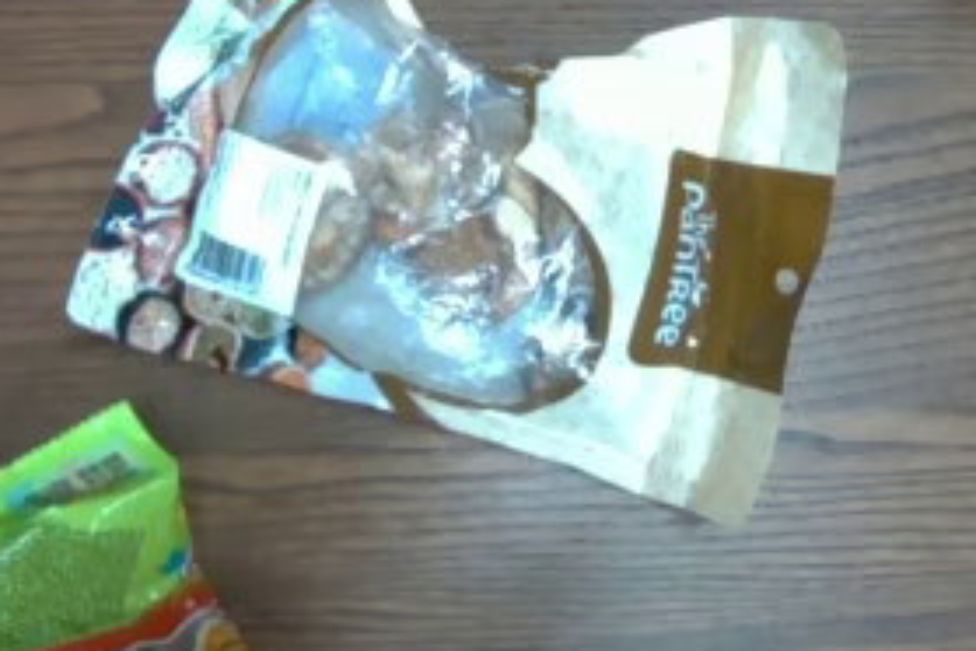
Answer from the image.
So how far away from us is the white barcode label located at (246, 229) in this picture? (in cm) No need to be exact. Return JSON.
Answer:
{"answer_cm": 34}
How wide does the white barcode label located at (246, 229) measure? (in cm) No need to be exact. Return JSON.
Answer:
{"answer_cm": 3}
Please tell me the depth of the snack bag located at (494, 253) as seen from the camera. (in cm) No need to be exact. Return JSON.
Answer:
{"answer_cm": 36}
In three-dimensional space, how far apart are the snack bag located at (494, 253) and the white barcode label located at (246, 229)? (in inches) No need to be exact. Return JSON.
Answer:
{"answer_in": 3}
